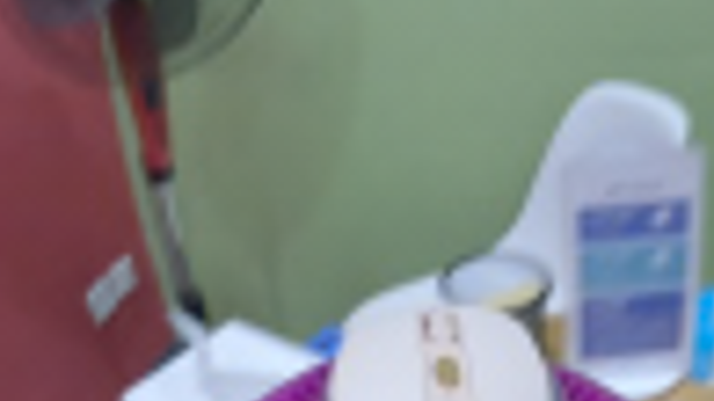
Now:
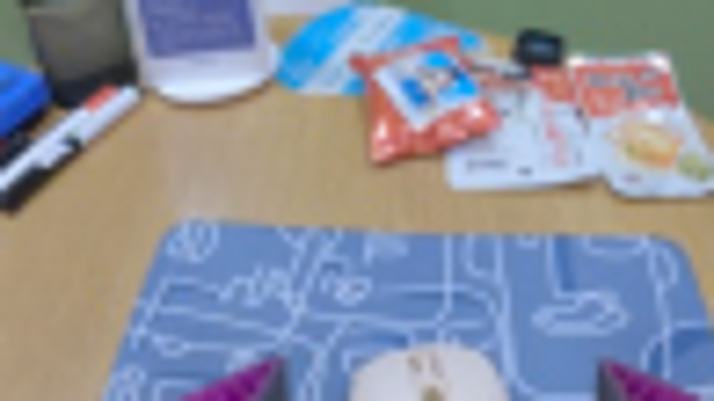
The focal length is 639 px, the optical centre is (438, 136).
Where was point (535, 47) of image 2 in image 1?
out of view
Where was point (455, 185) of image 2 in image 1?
out of view
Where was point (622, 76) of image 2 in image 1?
out of view
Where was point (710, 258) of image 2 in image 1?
out of view
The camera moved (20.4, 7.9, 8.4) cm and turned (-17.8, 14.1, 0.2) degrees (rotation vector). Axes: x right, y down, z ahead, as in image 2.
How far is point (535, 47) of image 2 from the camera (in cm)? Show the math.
In image 1: out of view, so can't triangulate
Estimated depth ≈ 51.1 cm
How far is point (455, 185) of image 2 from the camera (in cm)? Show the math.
In image 1: out of view, so can't triangulate
Estimated depth ≈ 39.3 cm
